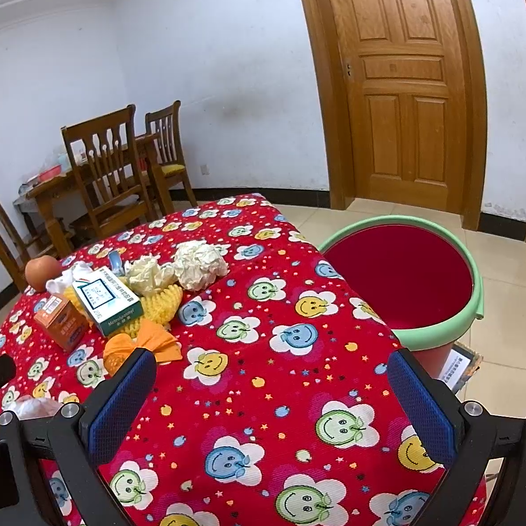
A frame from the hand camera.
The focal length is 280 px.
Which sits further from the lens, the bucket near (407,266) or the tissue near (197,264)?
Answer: The bucket.
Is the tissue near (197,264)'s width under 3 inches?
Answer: Yes.
